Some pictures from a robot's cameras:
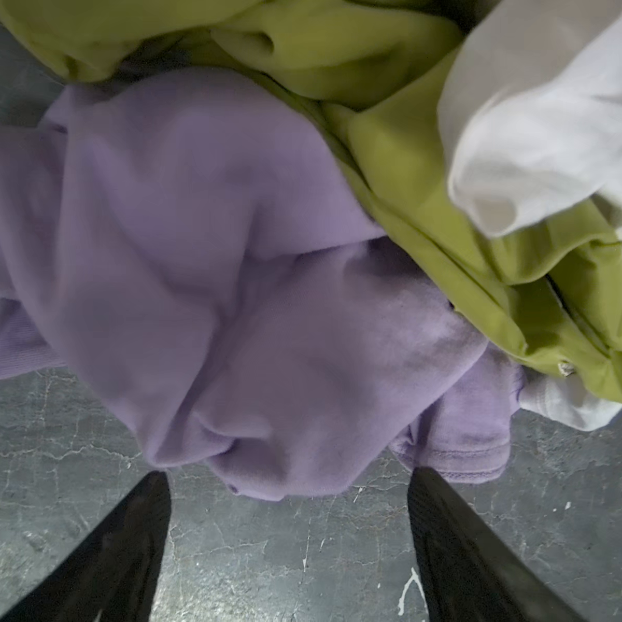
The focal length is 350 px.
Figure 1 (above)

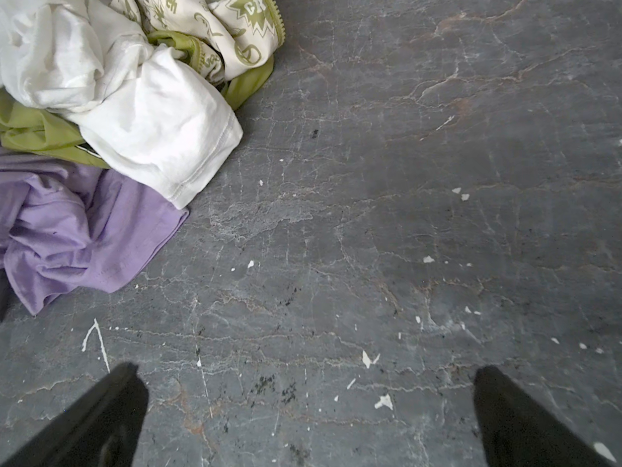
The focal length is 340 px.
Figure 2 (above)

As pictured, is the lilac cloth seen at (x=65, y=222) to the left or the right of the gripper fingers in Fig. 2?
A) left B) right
A) left
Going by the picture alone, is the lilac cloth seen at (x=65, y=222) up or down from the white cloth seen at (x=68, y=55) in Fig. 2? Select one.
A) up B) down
B) down
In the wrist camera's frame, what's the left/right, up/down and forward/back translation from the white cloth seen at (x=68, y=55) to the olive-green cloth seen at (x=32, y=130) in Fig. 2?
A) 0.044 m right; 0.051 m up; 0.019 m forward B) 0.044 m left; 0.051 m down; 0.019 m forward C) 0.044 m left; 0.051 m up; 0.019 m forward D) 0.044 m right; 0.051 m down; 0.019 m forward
B) 0.044 m left; 0.051 m down; 0.019 m forward
